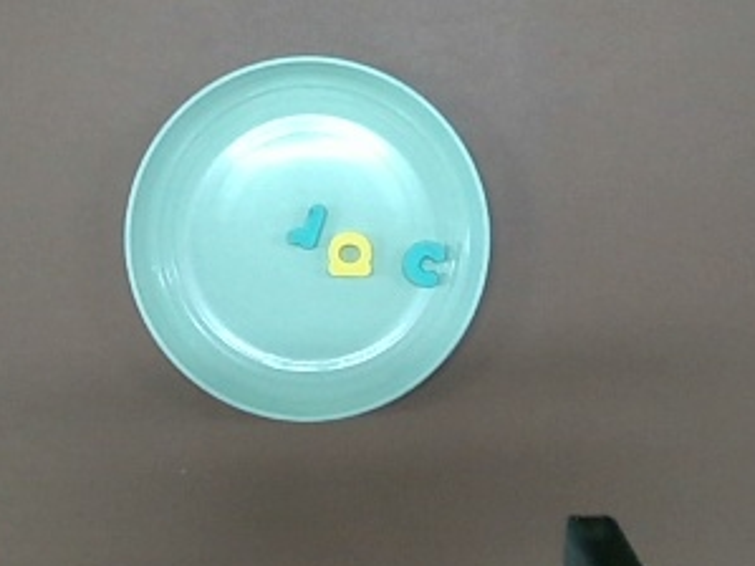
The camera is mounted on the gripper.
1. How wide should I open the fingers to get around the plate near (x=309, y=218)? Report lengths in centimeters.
19.7 cm.
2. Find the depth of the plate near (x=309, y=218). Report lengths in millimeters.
546 mm.
